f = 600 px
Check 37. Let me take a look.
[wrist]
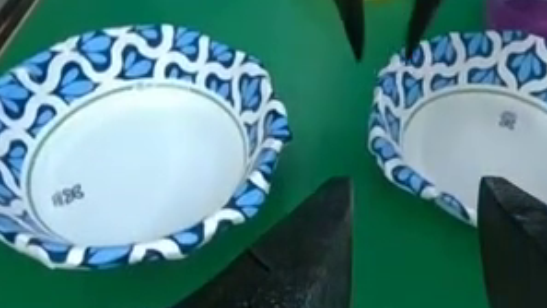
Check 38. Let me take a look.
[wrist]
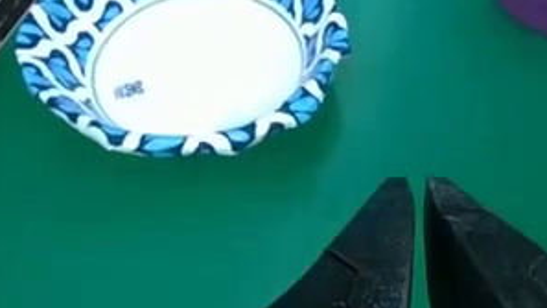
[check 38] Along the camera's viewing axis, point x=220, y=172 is 34.7 cm out.
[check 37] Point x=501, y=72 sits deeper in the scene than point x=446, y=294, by 9.3 cm.
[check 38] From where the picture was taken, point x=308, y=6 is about 37.5 cm away.
